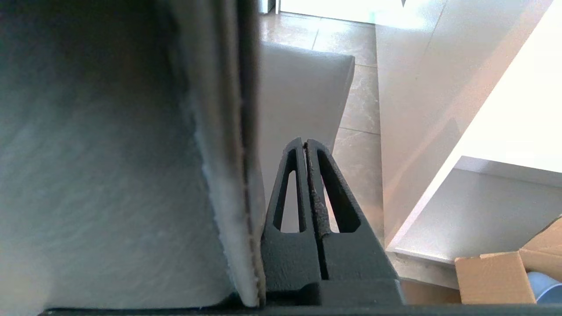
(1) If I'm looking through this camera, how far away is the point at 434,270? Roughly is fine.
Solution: Roughly 75 cm.
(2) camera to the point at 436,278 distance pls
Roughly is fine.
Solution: Roughly 74 cm.
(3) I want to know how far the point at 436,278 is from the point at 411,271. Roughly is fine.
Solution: Roughly 6 cm.
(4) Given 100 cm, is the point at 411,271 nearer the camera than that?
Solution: Yes.
